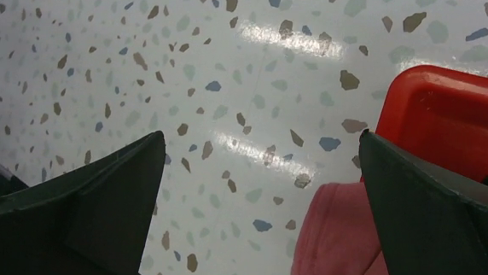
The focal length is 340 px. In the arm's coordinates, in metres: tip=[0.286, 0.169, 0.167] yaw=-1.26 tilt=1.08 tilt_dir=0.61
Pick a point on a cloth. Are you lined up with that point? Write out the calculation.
Cloth: at (338, 257)
Going straight down, the gripper lands at: (349, 142)
Error right in the picture ≈ 0.014 m (measured parallel to the ground, though from here the point appears left of the landing spot)
Error up in the picture ≈ -0.067 m
Picture right, in the arm's axes = (cos(yaw), sin(yaw)) = (cos(-1.26), sin(-1.26)) = (0.306, -0.952)
Picture up, in the arm's axes = (-sin(yaw), cos(yaw)) = (0.952, 0.306)
Move = error right · picture right + error up · picture up = 0.014 · (0.306, -0.952) + (-0.067) · (0.952, 0.306) = (-0.060, -0.034) m
Target = tip + move = (0.286, 0.169) + (-0.060, -0.034) = (0.226, 0.135) m
Length of the move = √((-0.060)² + (-0.034)²) = 0.069 m
Lined up (within 0.02 m)? 0.069 ≥ 0.02, so no
